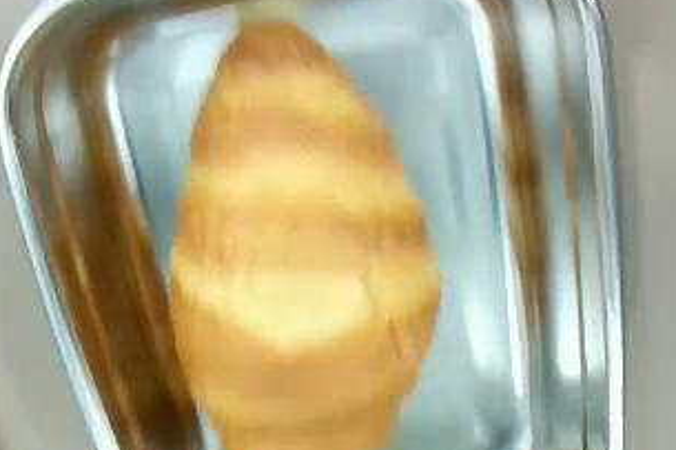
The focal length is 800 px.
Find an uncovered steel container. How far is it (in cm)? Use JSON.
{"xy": [566, 107], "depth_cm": 17.8}
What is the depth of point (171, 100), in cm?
20.7
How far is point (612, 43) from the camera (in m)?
0.208
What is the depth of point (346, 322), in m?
0.183
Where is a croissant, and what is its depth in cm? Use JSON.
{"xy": [300, 304], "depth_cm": 18.0}
